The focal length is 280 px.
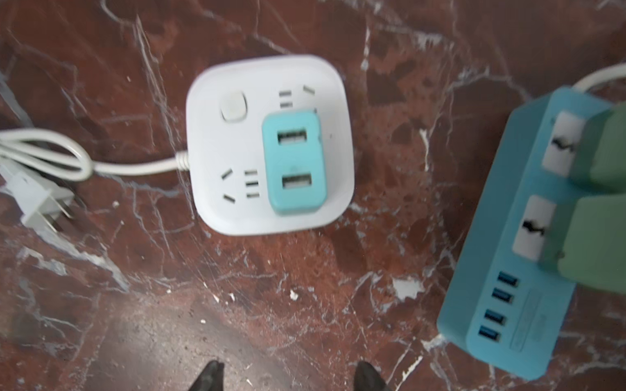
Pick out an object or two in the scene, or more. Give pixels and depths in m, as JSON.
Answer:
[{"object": "grey pinned connector", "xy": [43, 211], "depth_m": 0.166}, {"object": "white socket block", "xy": [217, 156], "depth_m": 0.163}, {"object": "round switch", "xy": [233, 106], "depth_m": 0.166}]

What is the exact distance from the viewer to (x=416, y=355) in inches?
7.53

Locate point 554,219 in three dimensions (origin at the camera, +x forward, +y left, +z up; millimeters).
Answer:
(174, -137, -14)

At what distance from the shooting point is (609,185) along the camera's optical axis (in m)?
0.16

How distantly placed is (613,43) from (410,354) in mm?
249

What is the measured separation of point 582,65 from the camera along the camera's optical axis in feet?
0.73

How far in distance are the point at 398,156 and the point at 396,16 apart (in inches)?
3.71

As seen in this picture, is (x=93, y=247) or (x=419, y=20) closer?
(x=93, y=247)

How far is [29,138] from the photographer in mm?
160

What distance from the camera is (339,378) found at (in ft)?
0.61

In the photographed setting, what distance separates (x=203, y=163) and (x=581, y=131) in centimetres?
22.3

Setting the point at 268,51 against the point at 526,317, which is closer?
the point at 526,317

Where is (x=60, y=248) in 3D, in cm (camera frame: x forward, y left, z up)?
(17.6, 17.8, -3.5)

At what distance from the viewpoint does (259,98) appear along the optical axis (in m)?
0.17

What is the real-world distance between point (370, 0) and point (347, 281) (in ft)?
0.61

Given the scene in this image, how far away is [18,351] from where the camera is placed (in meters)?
0.17

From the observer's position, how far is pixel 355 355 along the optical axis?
18.7cm

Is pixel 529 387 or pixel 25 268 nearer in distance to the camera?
pixel 25 268
